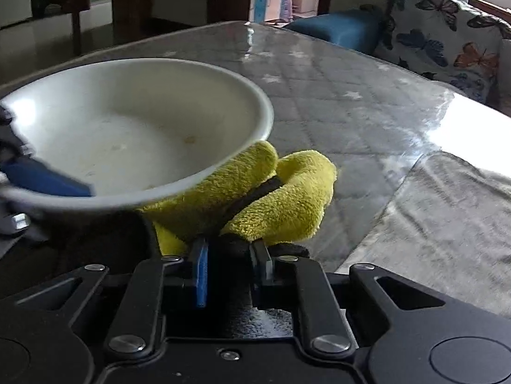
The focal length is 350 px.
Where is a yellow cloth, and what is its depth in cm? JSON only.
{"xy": [290, 214], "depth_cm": 14.6}
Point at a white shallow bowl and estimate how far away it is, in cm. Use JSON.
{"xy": [140, 130], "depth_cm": 29.0}
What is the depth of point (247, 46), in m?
0.517
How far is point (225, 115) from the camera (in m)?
0.271
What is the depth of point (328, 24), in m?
1.240
